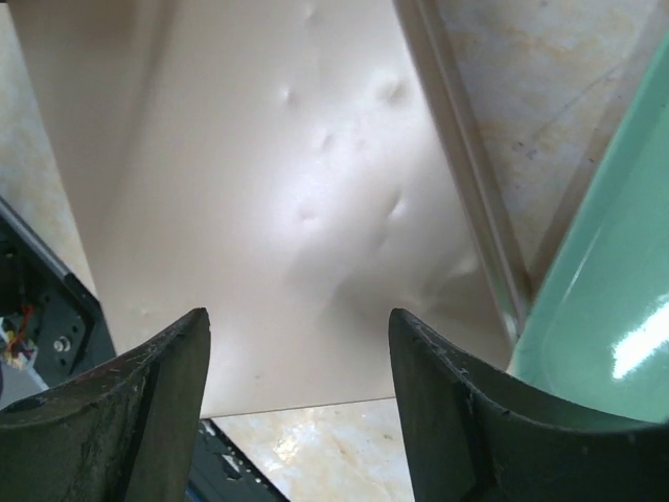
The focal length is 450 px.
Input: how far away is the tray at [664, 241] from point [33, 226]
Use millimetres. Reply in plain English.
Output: Measured point to point, point [33, 226] and the tray at [664, 241] are 440 mm apart.
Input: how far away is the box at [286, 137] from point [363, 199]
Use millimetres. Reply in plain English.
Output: Measured point to point, point [363, 199] and the box at [286, 137] are 40 mm apart.
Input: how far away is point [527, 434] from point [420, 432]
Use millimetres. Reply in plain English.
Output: Measured point to point, point [420, 432] and point [527, 434] are 54 mm apart.
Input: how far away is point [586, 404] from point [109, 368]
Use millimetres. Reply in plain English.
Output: Measured point to point, point [109, 368] and point [586, 404] are 207 mm apart.
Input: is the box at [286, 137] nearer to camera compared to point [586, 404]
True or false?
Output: True
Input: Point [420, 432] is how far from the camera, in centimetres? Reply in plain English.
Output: The range from the camera to point [420, 432] is 10.8 cm.
